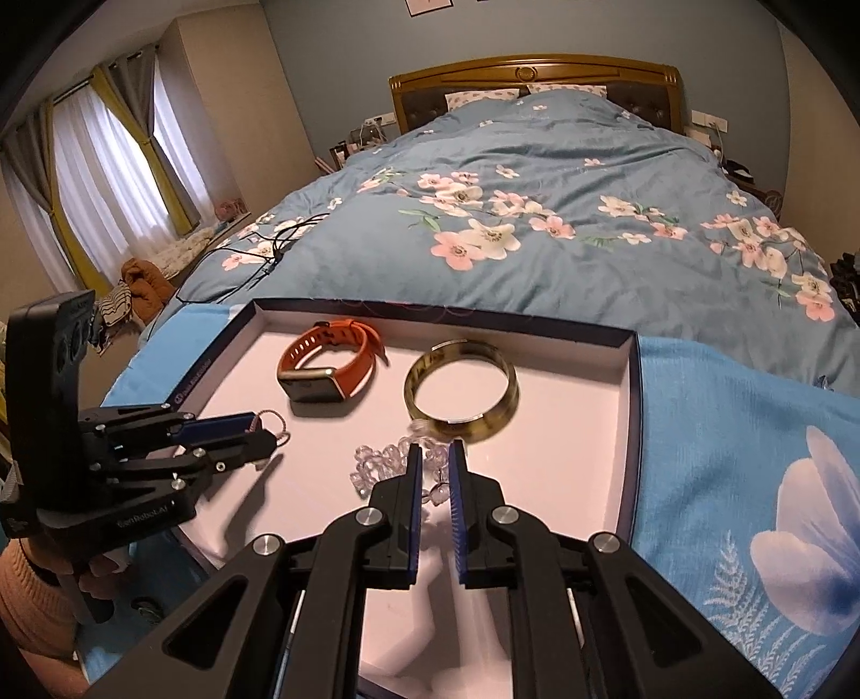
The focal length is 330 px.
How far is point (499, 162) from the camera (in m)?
0.69
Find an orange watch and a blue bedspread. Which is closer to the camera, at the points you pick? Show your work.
Orange watch: at (327, 384), depth ~ 18.6 cm
Blue bedspread: at (557, 205), depth ~ 57.4 cm
Comparison: 18.6 < 57.4
Closer to the camera: orange watch
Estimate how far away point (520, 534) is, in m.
0.07
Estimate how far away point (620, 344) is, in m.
0.15
